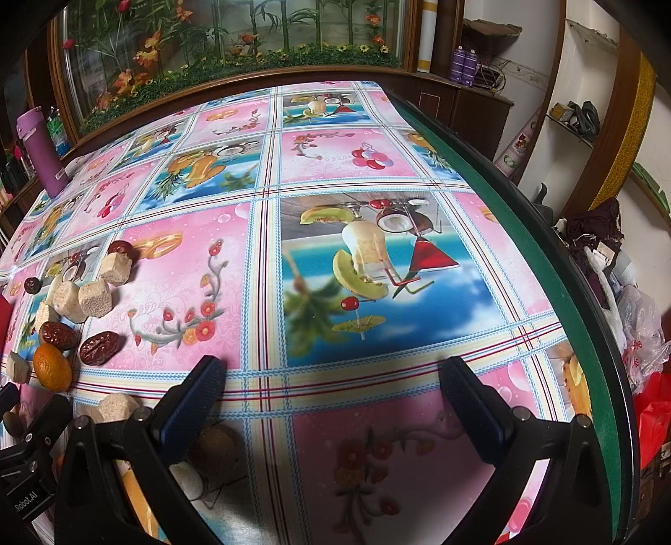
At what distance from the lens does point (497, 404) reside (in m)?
0.068

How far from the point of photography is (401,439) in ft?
0.305

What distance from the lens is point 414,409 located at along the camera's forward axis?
0.330ft

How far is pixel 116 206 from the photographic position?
7.77 inches

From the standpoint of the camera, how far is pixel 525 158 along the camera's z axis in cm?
82.5

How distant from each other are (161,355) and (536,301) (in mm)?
231

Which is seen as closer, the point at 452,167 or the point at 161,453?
the point at 161,453

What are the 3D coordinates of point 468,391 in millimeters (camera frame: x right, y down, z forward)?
(51, 41, 81)

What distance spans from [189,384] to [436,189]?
222mm

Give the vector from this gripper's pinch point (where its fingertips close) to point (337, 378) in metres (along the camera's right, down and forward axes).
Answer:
(0.001, 0.006, -0.019)

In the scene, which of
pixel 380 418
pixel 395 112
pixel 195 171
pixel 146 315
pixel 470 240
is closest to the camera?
pixel 380 418

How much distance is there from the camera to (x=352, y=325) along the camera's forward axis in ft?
0.414

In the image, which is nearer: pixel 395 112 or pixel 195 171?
pixel 195 171

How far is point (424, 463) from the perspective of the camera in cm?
8.5

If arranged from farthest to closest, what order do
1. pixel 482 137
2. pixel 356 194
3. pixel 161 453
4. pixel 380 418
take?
pixel 482 137 > pixel 356 194 > pixel 380 418 > pixel 161 453

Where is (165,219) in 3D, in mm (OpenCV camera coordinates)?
(-139, -53, 177)

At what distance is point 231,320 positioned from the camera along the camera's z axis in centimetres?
12.7

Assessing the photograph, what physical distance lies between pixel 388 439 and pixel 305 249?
114mm

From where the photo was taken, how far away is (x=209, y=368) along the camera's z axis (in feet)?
0.314

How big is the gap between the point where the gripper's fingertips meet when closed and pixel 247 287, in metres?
0.060

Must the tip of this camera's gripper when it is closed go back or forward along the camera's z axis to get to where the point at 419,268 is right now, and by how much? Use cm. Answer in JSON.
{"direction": "forward", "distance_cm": 1.9}

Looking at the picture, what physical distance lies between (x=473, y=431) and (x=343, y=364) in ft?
0.213

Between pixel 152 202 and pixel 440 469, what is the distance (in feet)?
0.954

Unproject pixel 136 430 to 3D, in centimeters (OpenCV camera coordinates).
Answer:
(-5.9, 4.5, 5.1)

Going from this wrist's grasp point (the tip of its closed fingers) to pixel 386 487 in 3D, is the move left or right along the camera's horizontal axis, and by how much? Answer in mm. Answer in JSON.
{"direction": "right", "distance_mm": 21}

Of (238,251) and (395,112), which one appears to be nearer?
(238,251)

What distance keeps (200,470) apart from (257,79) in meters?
1.228
